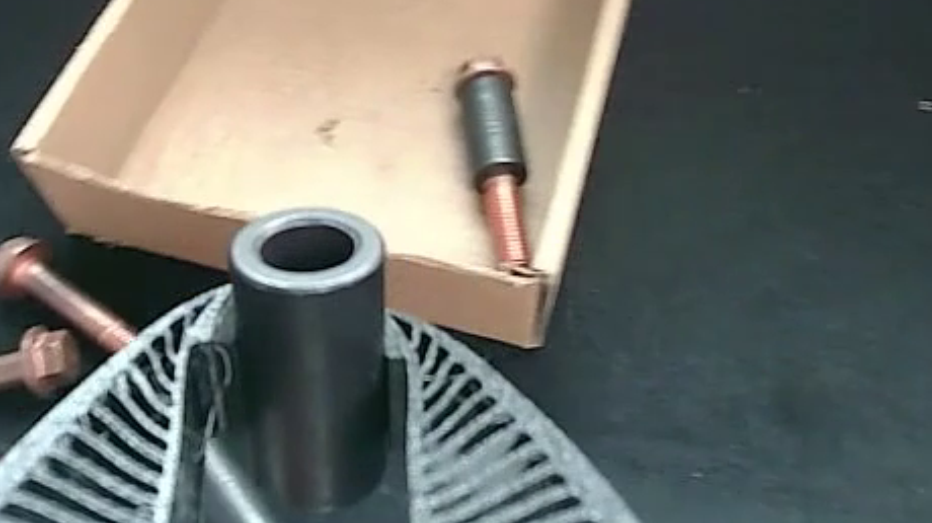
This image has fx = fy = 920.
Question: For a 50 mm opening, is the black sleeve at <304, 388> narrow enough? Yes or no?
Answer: yes

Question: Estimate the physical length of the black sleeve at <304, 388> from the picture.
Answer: I'd guess 41 mm.

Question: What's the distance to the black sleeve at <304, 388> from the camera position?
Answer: The camera is 114 mm from the black sleeve at <304, 388>.

